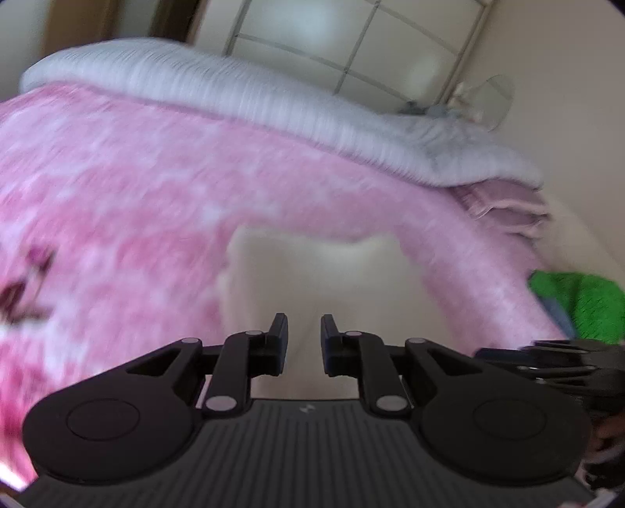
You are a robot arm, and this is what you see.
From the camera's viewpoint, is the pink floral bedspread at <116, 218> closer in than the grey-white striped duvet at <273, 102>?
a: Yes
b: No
a
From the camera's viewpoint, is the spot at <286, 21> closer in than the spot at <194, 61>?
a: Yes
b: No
b
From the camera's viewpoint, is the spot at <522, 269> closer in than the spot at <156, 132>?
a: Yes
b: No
b
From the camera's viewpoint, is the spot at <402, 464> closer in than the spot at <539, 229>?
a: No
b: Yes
b
